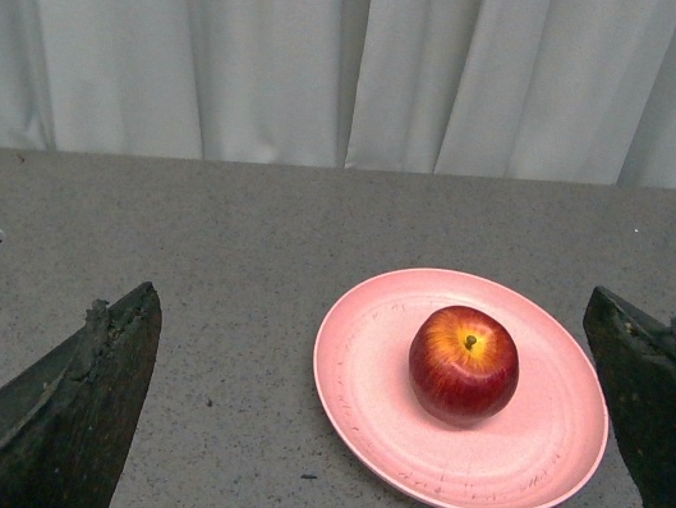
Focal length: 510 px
For the quickest grab of the apple, should the gripper parked at the left or right edge of the picture be used? Answer: right
From the camera's view, which side of the gripper, left or right, is opposite the side the apple is on? Answer: left
